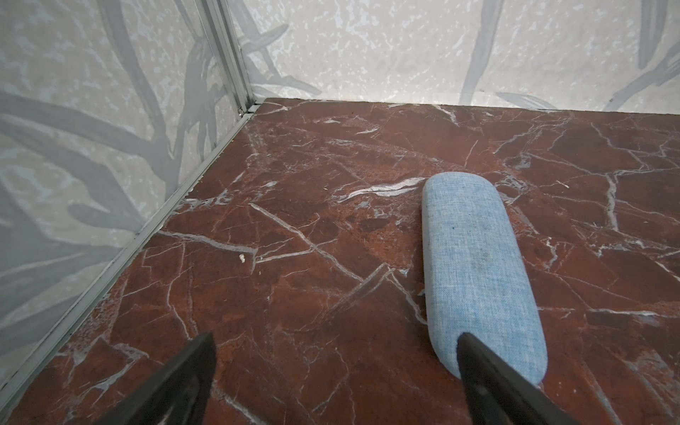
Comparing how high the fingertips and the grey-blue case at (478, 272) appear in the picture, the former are lower.
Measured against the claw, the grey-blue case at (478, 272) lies right.
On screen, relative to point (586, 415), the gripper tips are higher.
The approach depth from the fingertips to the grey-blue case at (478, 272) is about 5.5 centimetres.
